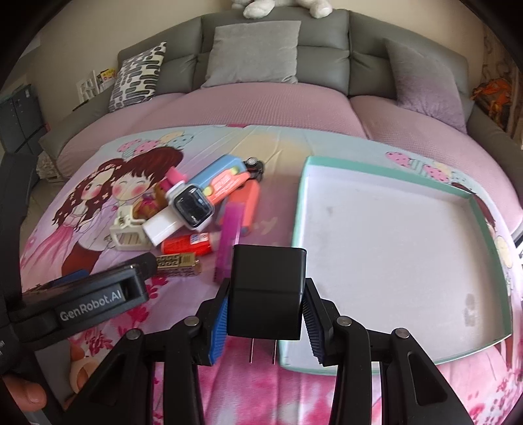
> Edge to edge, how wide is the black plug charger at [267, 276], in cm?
4 centimetres
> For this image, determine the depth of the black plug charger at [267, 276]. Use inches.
4 inches
